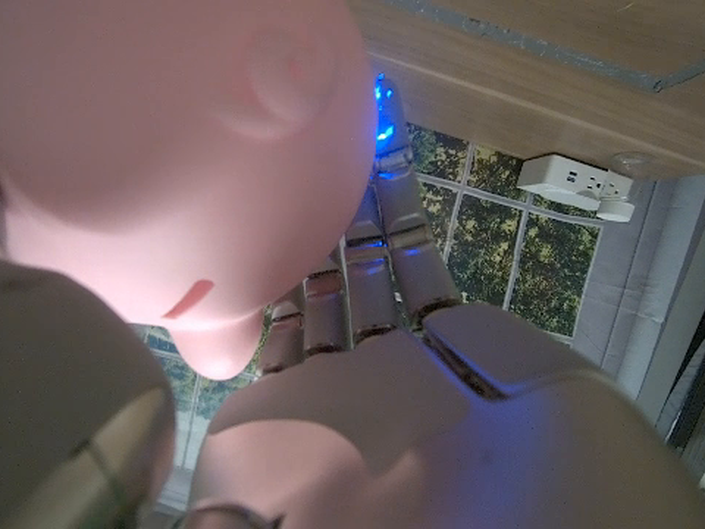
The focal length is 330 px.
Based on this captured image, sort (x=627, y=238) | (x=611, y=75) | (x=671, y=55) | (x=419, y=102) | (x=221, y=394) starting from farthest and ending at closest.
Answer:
1. (x=627, y=238)
2. (x=221, y=394)
3. (x=419, y=102)
4. (x=611, y=75)
5. (x=671, y=55)

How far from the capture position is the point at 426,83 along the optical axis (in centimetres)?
44.9

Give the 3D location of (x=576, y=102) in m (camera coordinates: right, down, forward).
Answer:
(0.250, -0.170, 0.419)

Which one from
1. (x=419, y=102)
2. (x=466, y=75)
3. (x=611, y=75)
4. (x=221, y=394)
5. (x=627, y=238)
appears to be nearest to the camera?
(x=611, y=75)

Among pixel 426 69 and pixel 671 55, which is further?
pixel 426 69

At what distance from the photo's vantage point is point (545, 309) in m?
0.681

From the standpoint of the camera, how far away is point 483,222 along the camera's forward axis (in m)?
0.650

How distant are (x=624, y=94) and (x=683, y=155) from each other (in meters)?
0.175

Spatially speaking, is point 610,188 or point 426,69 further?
point 610,188

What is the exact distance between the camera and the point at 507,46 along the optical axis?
346mm

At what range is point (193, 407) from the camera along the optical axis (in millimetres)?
578

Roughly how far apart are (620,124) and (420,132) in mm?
268

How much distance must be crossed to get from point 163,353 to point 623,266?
0.849m

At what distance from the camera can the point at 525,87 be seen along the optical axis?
0.411 meters

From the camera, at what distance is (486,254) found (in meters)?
0.654

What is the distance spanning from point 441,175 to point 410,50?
269mm

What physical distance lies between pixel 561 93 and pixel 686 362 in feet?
5.782

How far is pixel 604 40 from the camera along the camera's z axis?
1.027 ft

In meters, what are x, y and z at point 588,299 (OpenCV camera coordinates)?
(0.435, 0.061, 0.687)

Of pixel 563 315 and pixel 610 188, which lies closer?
pixel 610 188

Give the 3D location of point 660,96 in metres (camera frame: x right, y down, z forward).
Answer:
(0.296, -0.151, 0.373)

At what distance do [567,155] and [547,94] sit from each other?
0.654ft

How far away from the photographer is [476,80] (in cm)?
41.6
